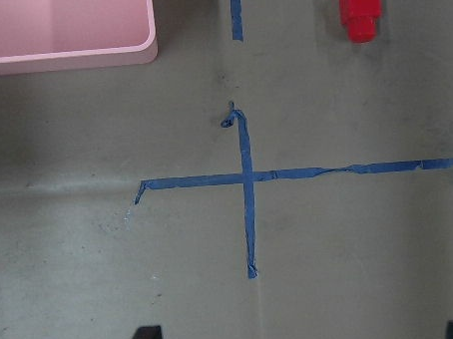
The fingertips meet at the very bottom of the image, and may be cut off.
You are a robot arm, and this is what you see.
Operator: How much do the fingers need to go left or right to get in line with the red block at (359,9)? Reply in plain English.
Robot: Compared with the fingertips, the red block at (359,9) sits off to the side by 7.3 centimetres right.
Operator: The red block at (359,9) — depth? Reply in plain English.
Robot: In this image, the depth of the red block at (359,9) is roughly 43.2 centimetres.
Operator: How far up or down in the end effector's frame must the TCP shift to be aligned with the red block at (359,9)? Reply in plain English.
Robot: The up/down move of the end effector in its own frame that lines it up with the red block at (359,9) is 17.4 centimetres up.
